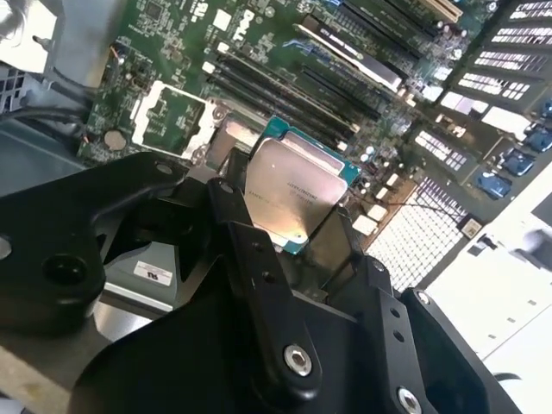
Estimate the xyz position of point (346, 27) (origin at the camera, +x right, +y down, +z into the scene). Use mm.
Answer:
(62, -158, 298)

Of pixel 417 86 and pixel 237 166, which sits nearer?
pixel 237 166

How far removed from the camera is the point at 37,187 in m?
0.075

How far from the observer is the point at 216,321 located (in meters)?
0.073

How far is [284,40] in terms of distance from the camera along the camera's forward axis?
301 millimetres

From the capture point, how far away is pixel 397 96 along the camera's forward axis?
270mm

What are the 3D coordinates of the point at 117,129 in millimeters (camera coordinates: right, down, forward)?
(-154, -75, 330)

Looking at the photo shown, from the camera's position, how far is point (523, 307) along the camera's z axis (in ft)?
1.662

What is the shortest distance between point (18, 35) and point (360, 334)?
27.3 cm

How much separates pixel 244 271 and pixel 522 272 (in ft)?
1.764

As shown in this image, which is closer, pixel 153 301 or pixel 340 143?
pixel 153 301

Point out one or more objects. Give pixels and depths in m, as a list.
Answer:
- cpu (293, 192): 0.140 m

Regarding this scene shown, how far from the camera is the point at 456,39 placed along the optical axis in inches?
12.02

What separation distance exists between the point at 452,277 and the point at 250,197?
7.04 inches

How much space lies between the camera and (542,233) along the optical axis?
1.420 feet

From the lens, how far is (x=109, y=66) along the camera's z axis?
305 mm

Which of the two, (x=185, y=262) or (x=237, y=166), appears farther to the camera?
(x=237, y=166)

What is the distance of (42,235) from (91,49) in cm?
31.5
